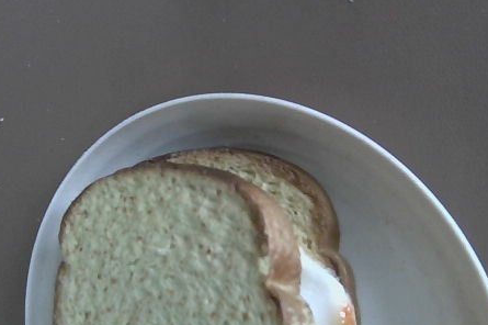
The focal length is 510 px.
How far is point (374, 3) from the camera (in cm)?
18.9
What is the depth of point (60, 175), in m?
0.261
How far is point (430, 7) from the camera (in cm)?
18.1
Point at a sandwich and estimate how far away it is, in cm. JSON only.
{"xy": [205, 310], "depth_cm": 14.5}
